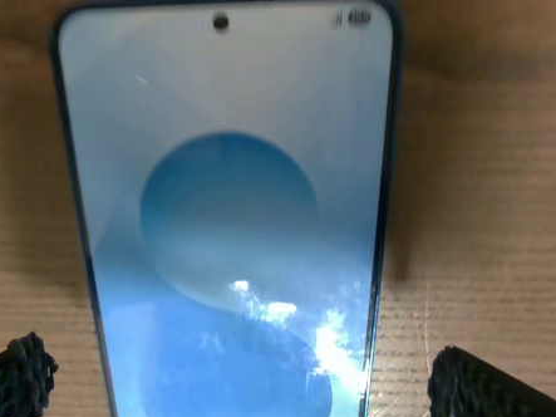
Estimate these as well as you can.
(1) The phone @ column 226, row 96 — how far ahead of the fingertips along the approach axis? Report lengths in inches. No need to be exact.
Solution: 1
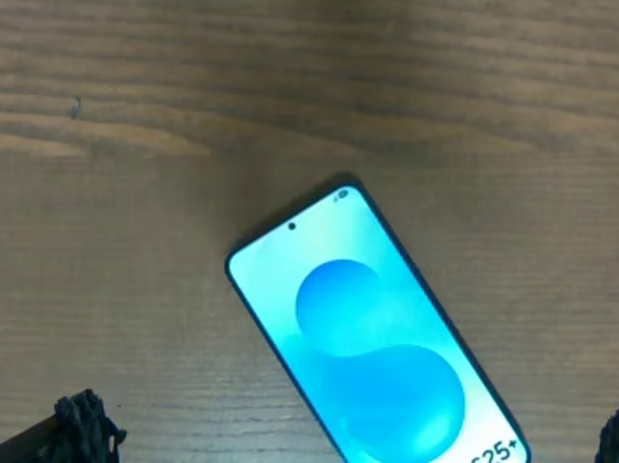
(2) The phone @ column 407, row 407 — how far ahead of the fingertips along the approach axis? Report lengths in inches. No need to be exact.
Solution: 5
